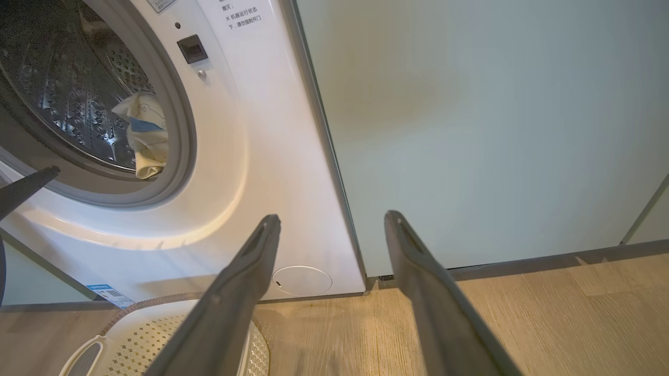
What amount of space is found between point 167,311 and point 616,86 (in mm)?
678

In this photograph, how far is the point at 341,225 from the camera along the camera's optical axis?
0.361 meters

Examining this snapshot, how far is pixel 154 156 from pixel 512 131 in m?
0.524

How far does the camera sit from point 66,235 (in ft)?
1.307

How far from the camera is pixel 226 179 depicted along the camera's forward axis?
335 mm

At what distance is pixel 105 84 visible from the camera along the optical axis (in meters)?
0.563

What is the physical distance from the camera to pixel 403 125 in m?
0.261

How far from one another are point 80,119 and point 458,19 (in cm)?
69.7

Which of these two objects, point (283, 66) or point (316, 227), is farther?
point (316, 227)

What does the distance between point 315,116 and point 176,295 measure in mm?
395

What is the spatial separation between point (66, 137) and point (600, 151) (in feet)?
2.473

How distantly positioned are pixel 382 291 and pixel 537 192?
1.036ft

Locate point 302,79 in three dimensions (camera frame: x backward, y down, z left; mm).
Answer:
(-236, -101, 29)

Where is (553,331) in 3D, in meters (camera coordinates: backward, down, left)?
(-0.387, 0.226, -0.346)

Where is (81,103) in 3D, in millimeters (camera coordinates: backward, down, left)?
(-512, -179, 532)

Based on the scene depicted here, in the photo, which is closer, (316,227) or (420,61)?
(420,61)

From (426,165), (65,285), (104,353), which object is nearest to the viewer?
(426,165)

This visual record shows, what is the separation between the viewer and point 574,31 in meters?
0.202

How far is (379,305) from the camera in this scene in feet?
1.580

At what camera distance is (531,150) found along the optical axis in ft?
0.902

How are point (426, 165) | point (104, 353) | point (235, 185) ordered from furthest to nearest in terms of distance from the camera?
point (104, 353) > point (235, 185) > point (426, 165)

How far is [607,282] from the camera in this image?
0.419 meters

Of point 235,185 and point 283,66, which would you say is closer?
point 283,66
